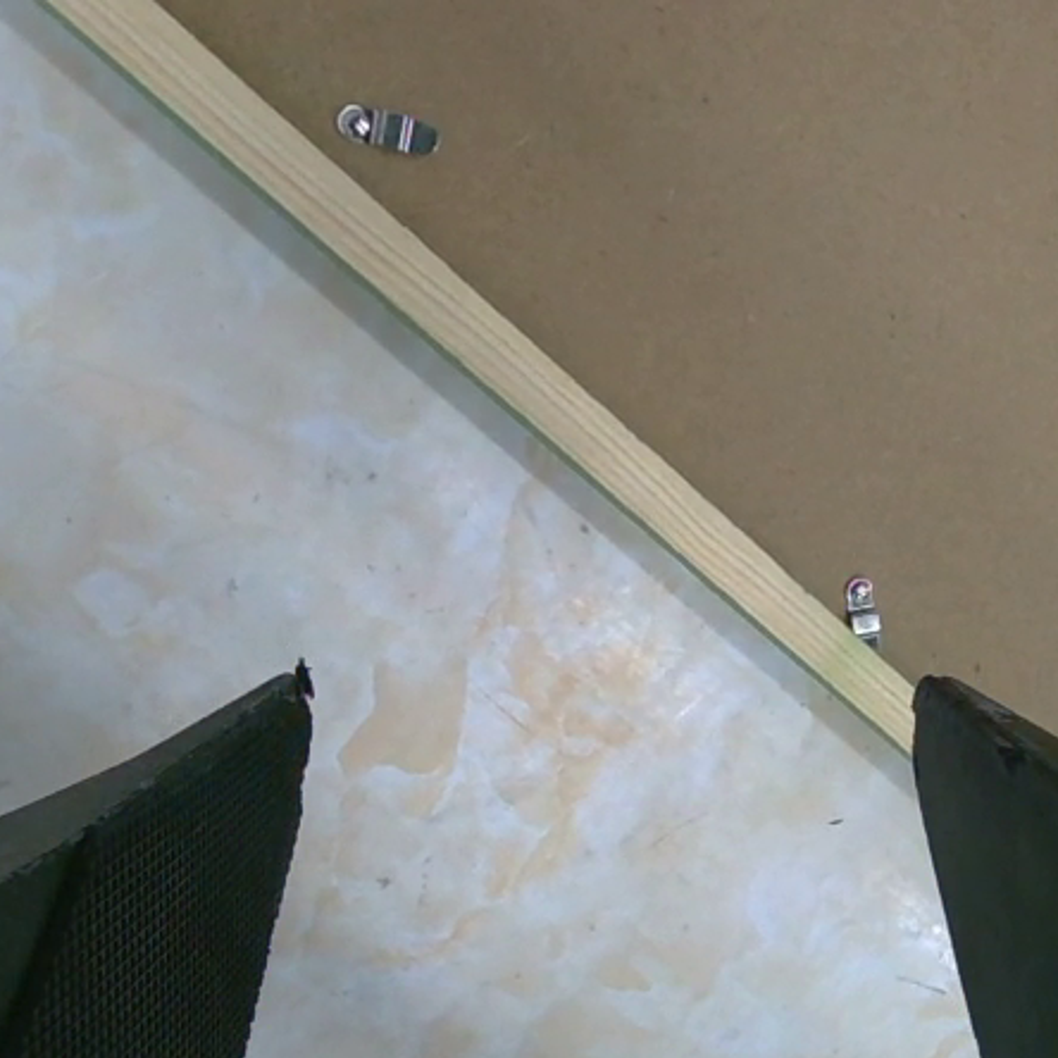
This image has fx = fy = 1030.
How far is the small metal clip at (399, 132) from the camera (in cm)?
23.0
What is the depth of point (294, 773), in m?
0.141
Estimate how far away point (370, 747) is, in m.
0.273
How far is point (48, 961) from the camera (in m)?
0.080
